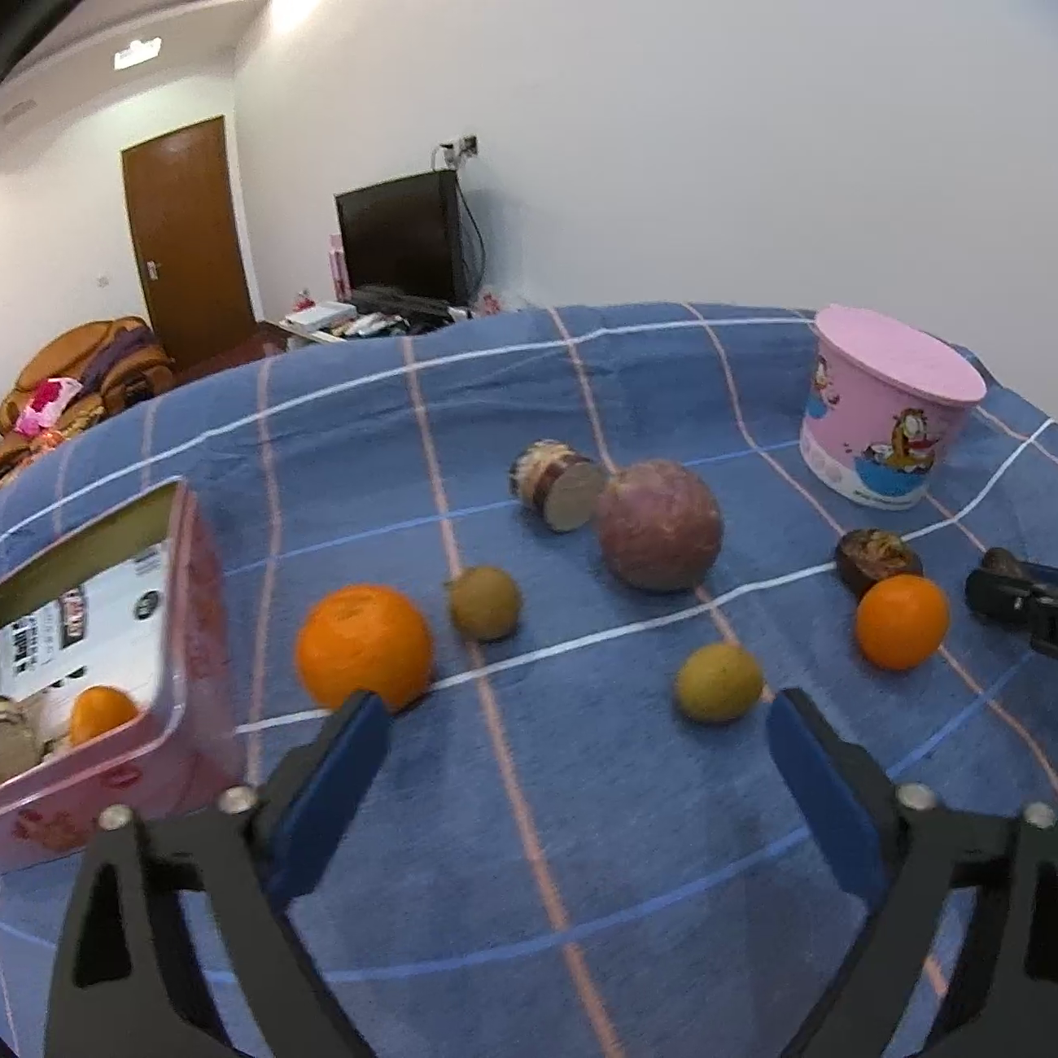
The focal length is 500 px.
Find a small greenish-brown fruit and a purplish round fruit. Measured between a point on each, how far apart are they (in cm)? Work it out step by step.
Small greenish-brown fruit: at (719, 682), depth ≈ 14.3 cm
Purplish round fruit: at (661, 526), depth ≈ 16.7 cm
Difference in the image plane ≈ 5.0 cm
Depth difference = 16.7 - 14.3 = 2.4 cm
Total distance = √(difference in the image plane² + depth difference²) = √(5.0² + 2.4²) = 5.5 cm
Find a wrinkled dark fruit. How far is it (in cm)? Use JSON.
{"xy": [878, 560], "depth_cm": 18.1}
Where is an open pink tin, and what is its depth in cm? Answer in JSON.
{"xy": [193, 652], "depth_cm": 13.2}
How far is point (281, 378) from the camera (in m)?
0.24
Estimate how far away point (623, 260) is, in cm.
104.7
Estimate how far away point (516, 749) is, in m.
0.15
